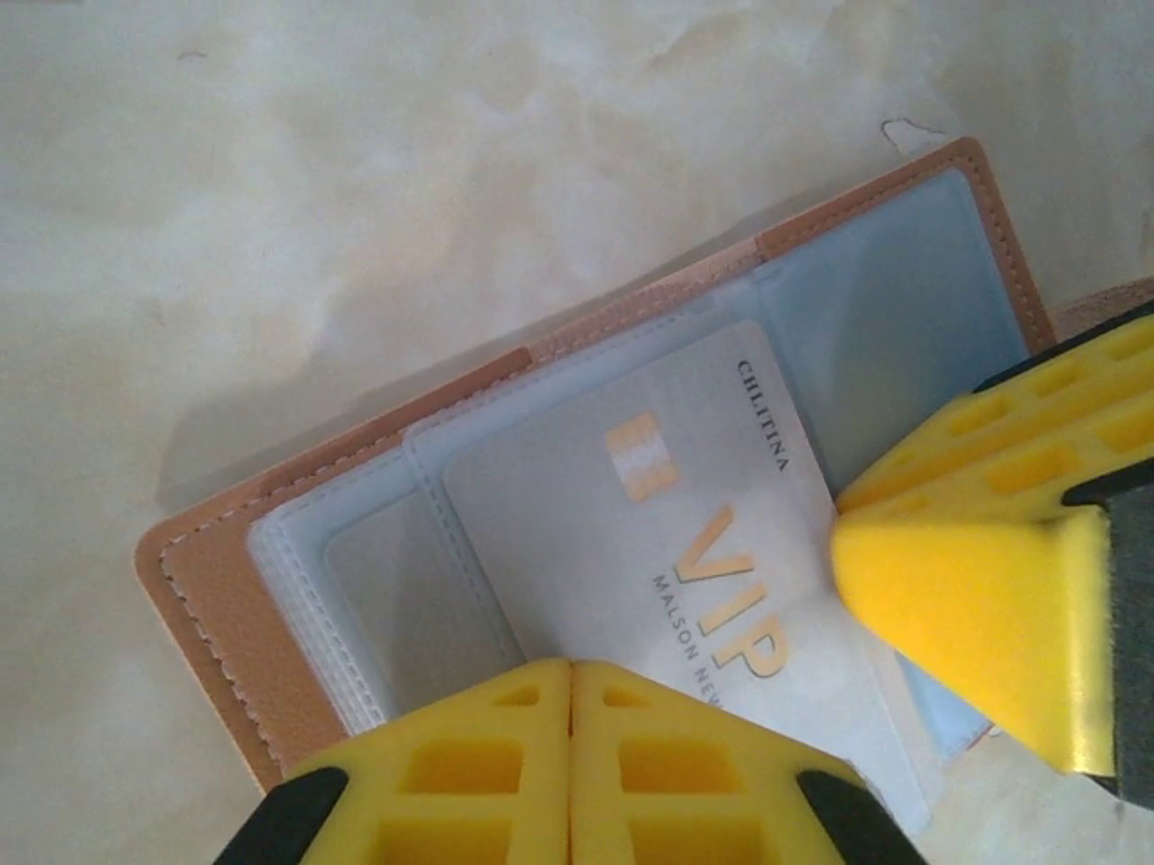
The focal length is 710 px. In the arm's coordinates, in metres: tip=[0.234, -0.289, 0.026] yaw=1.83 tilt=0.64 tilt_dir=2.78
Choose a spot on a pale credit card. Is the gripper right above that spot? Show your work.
Pale credit card: at (646, 521)
Where the gripper would land: (533, 670)
Error right in the picture ~ 0.012 m
Error up in the picture ~ 0.023 m
Picture right, in the arm's axes = (cos(yaw), sin(yaw)) = (cos(1.83), sin(1.83)) = (-0.256, 0.967)
Picture up, in the arm's axes = (-sin(yaw), cos(yaw)) = (-0.967, -0.256)
Move = error right * picture right + error up * picture up = 0.012 * (-0.256, 0.967) + 0.023 * (-0.967, -0.256) = (-0.025, 0.006) m
Target = tip + move = (0.234, -0.289) + (-0.025, 0.006) = (0.209, -0.283) m
Length of the move = sqrt((-0.025)**2 + 0.006**2) = 0.026 m
Lined up (within 0.02 m)? 0.026 >= 0.02, so no
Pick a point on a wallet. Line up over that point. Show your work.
Wallet: at (610, 494)
Where the gripper would land: (533, 670)
Error right in the picture ~ 0.006 m
Error up in the picture ~ 0.026 m
Picture right, in the arm's axes = (cos(yaw), sin(yaw)) = (cos(1.83), sin(1.83)) = (-0.256, 0.967)
Picture up, in the arm's axes = (-sin(yaw), cos(yaw)) = (-0.967, -0.256)
Move = error right * picture right + error up * picture up = 0.006 * (-0.256, 0.967) + 0.026 * (-0.967, -0.256) = (-0.027, -0.001) m
Target = tip + move = (0.234, -0.289) + (-0.027, -0.001) = (0.207, -0.290) m
Length of the move = sqrt((-0.027)**2 + (-0.001)**2) = 0.027 m
Already lined up (within 0.02 m)? 0.027 >= 0.02, so no
